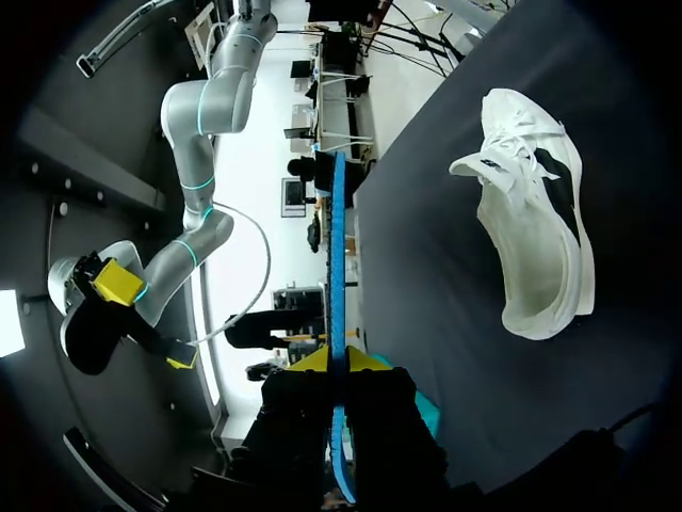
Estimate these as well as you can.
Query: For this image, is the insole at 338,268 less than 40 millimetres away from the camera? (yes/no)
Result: no
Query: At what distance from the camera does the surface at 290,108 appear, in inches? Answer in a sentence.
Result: The surface at 290,108 has a depth from the camera of 126.9 inches.
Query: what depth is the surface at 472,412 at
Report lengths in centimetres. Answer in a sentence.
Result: The surface at 472,412 appears at a camera distance of 28.3 centimetres.
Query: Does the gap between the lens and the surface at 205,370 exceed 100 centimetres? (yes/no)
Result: yes
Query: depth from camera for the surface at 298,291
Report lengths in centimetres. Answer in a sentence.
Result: Looking through the camera, the surface at 298,291 is about 281.4 centimetres away.
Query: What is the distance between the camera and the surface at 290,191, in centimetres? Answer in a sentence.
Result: Looking through the camera, the surface at 290,191 is about 314.4 centimetres away.
